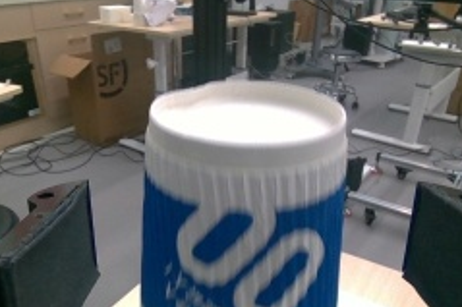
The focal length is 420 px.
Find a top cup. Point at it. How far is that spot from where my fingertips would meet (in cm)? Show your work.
Where the fingertips would meet: at (248, 228), depth ≈ 11.4 cm
Top cup: at (242, 259), depth ≈ 11.4 cm
Forward = object depth - fingertip depth = 11.4 - 11.4 = 0.0 cm
Right of the fingertips ≈ -0.2 cm
Down from the fingertips ≈ 0.9 cm
Distance = √(forward² + right² + down²) = √(0.0² + (-0.2)² + 0.9²) = 0.9 cm
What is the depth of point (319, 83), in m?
3.618
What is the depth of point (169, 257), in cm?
12.1
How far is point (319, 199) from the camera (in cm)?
11.4
